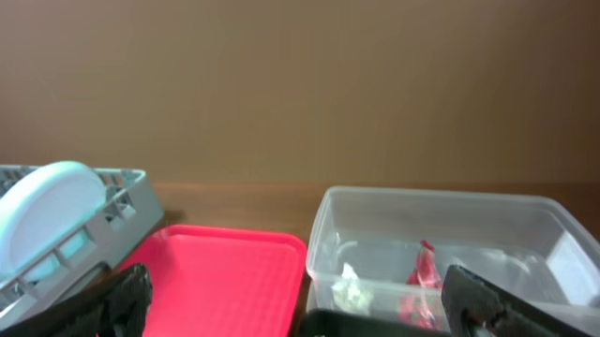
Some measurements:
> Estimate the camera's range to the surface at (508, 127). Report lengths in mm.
Around 570 mm
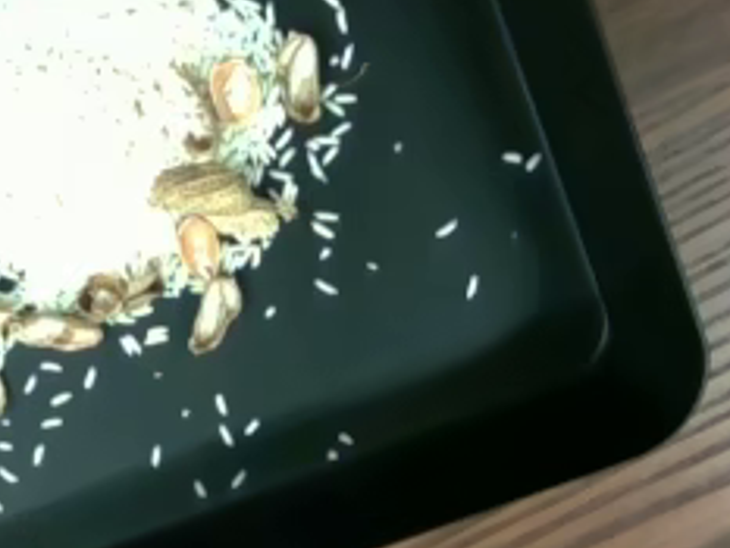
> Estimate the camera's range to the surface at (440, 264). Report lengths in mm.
Around 299 mm
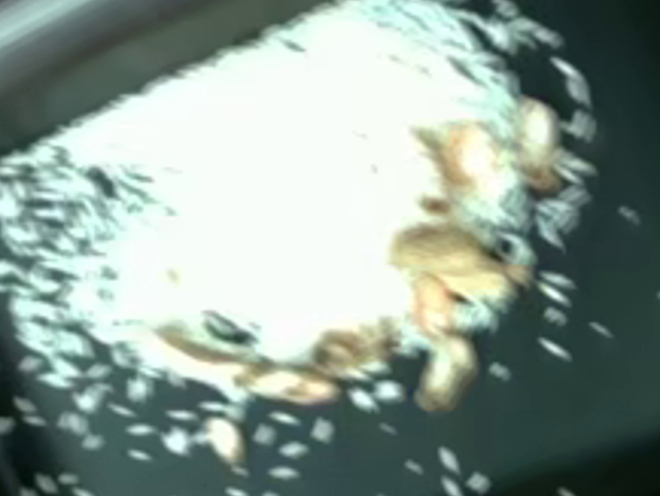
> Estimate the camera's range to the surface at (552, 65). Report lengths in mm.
Around 277 mm
